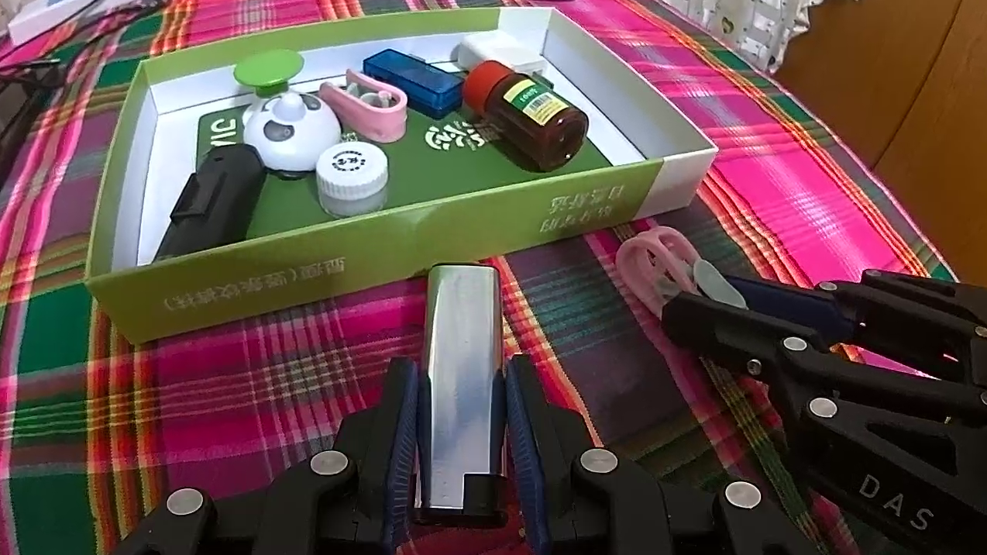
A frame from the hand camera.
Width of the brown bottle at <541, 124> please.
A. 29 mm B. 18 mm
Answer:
A
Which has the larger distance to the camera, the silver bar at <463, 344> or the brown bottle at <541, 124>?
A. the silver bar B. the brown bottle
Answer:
B
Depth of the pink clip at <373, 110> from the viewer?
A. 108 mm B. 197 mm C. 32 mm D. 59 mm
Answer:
B
